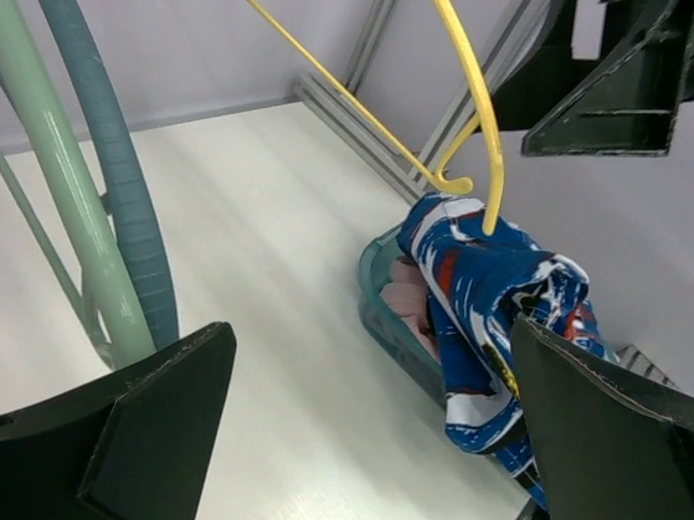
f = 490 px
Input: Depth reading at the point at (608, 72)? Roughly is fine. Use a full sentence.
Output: The point at (608, 72) appears at a camera distance of 26 cm.
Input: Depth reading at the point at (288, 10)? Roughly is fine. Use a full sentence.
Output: The point at (288, 10) appears at a camera distance of 77 cm.
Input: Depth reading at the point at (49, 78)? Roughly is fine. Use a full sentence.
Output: The point at (49, 78) appears at a camera distance of 14 cm.
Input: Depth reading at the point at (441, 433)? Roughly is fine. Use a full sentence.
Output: The point at (441, 433) appears at a camera distance of 57 cm.
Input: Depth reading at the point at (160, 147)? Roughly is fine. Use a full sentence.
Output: The point at (160, 147) appears at a camera distance of 70 cm.
